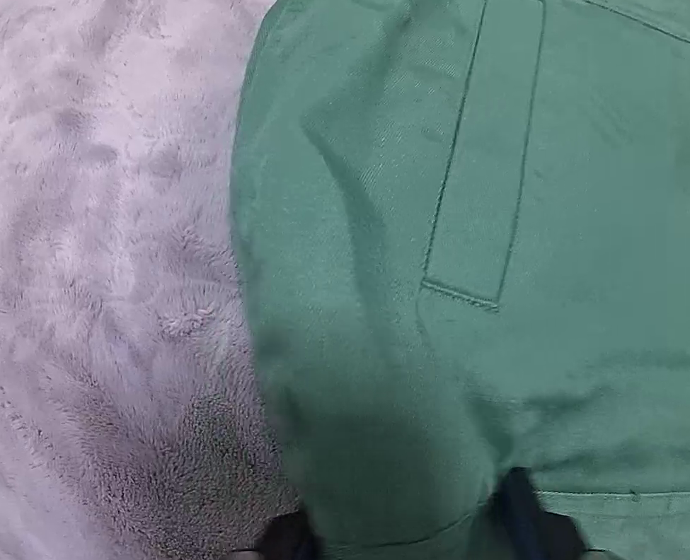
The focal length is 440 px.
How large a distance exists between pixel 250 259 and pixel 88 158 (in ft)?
0.217

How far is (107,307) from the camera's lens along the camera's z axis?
0.355ft

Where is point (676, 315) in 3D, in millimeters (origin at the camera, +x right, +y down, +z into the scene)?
(98, 6, 104)

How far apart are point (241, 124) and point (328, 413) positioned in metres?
0.073

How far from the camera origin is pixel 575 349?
0.325 feet

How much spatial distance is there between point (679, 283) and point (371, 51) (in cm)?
11.3

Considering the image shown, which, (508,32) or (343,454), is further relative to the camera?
(508,32)

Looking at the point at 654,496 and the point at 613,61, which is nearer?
the point at 654,496

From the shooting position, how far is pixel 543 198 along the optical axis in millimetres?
108

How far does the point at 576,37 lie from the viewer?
120 millimetres

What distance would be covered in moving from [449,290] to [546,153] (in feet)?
0.166

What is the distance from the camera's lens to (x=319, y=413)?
8.9 centimetres

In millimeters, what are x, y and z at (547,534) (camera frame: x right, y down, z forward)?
(37, 47, 66)

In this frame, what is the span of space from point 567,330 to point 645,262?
1.47 inches

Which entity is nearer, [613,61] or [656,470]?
[656,470]

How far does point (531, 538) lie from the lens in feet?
0.215

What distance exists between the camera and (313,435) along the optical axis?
0.290 ft

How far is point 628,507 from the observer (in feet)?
0.311

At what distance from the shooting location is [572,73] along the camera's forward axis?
0.117 m

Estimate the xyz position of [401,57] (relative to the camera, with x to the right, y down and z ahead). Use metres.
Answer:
(0.013, -0.063, 0.111)

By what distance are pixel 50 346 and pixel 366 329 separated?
3.55 inches
